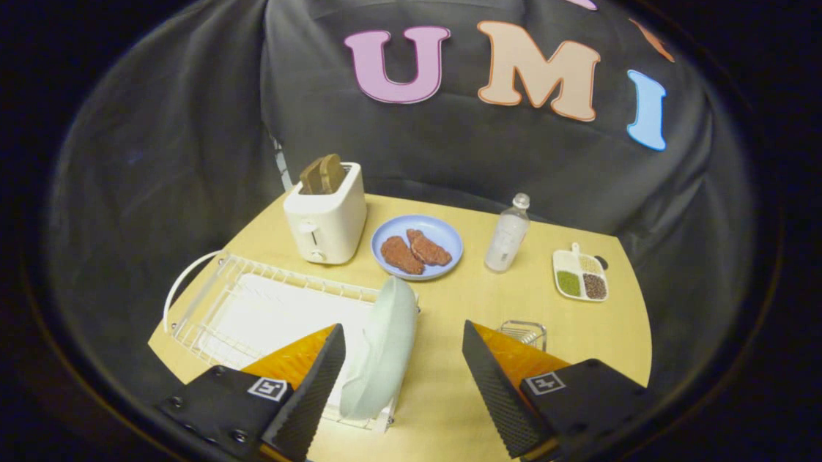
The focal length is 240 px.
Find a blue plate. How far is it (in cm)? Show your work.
Location: (438, 231)
Opposite edges: (371, 247), (462, 247)
Span in the image = 462 − 371 = 91 px
True span ≈ 20.5 cm
Depth = focal length × true span / span in the image = 240 × 20.5 / 91 = 54.1 cm
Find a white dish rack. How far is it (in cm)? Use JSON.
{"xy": [275, 304], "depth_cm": 40.4}
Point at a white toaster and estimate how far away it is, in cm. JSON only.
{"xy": [327, 216], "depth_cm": 41.6}
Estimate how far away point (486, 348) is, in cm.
10.6
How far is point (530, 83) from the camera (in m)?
0.455
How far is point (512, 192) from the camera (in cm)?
71.1
